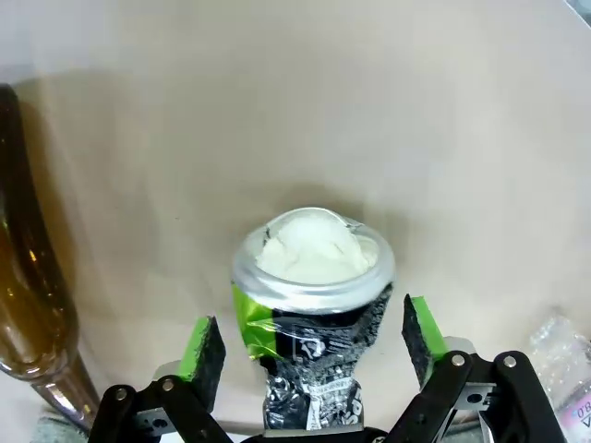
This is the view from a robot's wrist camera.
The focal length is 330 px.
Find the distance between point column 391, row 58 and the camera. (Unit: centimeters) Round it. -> Maybe 11cm.
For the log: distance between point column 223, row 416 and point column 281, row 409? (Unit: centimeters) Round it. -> Around 10cm.
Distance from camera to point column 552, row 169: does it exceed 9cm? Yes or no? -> yes
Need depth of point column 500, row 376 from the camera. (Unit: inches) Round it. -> Somewhere near 3in.
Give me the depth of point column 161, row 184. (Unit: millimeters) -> 122mm, roughly.
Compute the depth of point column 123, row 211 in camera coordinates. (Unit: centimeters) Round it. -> It's about 12cm away.
